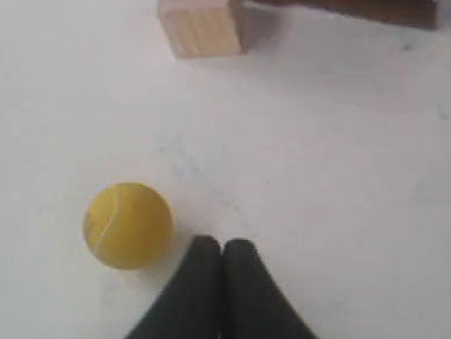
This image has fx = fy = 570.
Query: I'm trying to figure out the layout here. Is the dim yellow tennis ball on the left or the right of the cube @ (201, 7) in the photo?
Result: left
Query: Is the dim yellow tennis ball narrow enough for gripper fingers that max out at 80 millimeters? (Y/N)
Result: Y
Query: To get to the dim yellow tennis ball, what vertical direction in the photo does the cube @ (201, 7) need to move in?
Result: down
